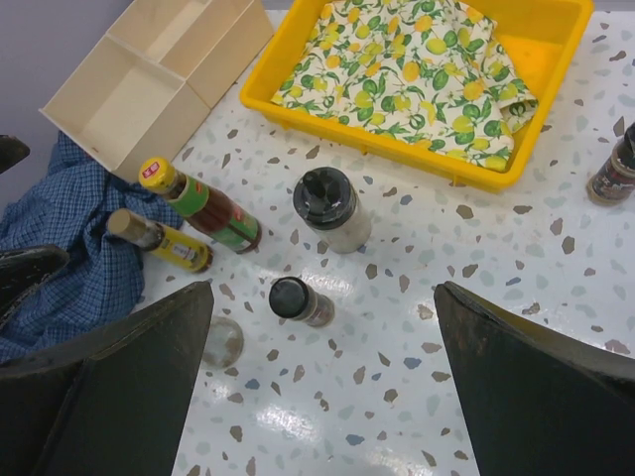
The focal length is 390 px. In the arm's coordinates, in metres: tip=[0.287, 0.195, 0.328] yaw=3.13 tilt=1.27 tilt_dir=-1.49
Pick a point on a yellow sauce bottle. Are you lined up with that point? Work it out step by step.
Yellow sauce bottle: at (159, 238)
Where the gripper would land if lowered vertically: (408, 361)
Offset right in the picture ≈ -0.255 m
Offset up in the picture ≈ 0.130 m
Picture right, in the arm's axes = (cos(yaw), sin(yaw)) = (cos(3.13), sin(3.13)) = (-1.000, 0.012)
Picture up, in the arm's axes = (-sin(yaw), cos(yaw)) = (-0.012, -1.000)
Move = offset right × picture right + offset up × picture up = -0.255 × (-1.000, 0.012) + 0.130 × (-0.012, -1.000) = (0.253, -0.133) m
Goal = tip + move = (0.287, 0.195) + (0.253, -0.133) = (0.540, 0.062) m
Distance to move = √(0.253² + (-0.133)²) = 0.286 m
Lined up (within 0.02 m)? 0.286 ≥ 0.02, so no
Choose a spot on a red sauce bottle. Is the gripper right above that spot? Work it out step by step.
Red sauce bottle: at (198, 203)
Where the gripper would land if lowered vertically: (408, 361)
Offset right in the picture ≈ -0.186 m
Offset up in the picture ≈ 0.149 m
Picture right, in the arm's axes = (cos(yaw), sin(yaw)) = (cos(3.13), sin(3.13)) = (-1.000, 0.012)
Picture up, in the arm's axes = (-sin(yaw), cos(yaw)) = (-0.012, -1.000)
Move = offset right × picture right + offset up × picture up = -0.186 × (-1.000, 0.012) + 0.149 × (-0.012, -1.000) = (0.184, -0.151) m
Goal = tip + move = (0.287, 0.195) + (0.184, -0.151) = (0.471, 0.044) m
Distance to move = √(0.184² + (-0.151)²) = 0.238 m
Lined up (within 0.02 m)? 0.238 ≥ 0.02, so no
